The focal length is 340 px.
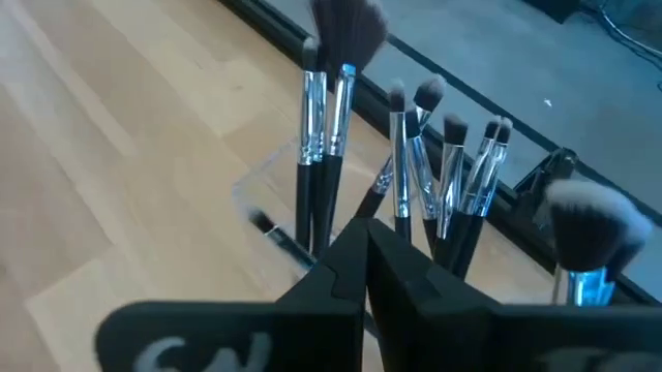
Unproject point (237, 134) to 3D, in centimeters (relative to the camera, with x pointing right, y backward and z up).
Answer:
(-6.7, -24.7, 3.7)

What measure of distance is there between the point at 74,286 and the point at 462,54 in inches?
81.60

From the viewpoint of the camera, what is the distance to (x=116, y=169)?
220 millimetres

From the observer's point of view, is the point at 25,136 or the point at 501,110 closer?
the point at 25,136

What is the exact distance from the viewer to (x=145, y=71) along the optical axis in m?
0.271

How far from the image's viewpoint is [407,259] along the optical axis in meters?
0.076

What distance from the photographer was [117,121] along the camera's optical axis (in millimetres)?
241

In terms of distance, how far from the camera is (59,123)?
23.4 centimetres

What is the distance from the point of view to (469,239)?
0.131 m

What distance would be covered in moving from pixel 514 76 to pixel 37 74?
2070mm

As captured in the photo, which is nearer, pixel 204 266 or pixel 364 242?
pixel 364 242

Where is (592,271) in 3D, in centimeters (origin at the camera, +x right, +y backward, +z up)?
(7.5, -9.5, -2.5)

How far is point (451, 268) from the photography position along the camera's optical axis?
0.134 meters

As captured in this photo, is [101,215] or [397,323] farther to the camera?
[101,215]

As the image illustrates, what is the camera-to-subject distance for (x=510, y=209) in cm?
22.6

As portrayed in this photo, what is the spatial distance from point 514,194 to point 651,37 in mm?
3039

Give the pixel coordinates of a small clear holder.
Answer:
(262,185)

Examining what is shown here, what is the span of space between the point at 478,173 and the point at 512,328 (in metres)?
0.103
